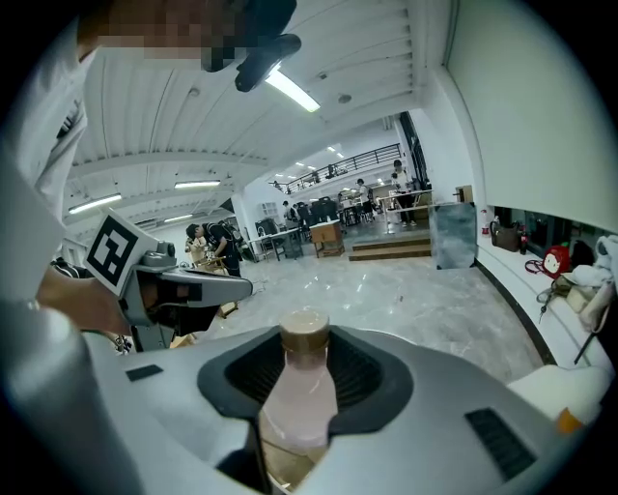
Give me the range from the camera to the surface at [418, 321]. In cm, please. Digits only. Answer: 92.6
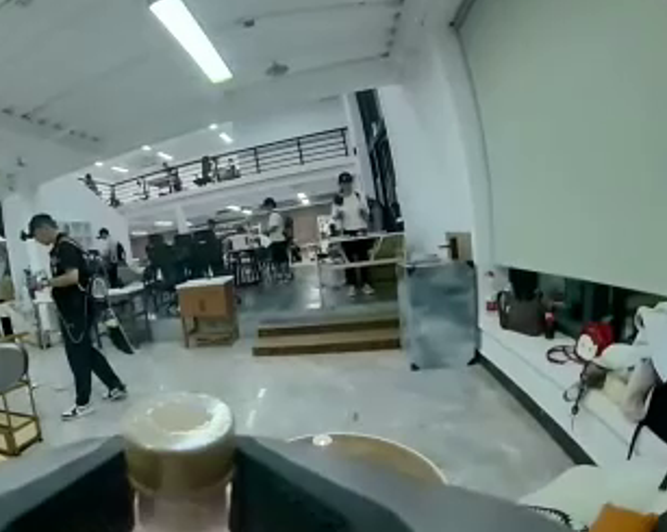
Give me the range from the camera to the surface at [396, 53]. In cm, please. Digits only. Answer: 317.8
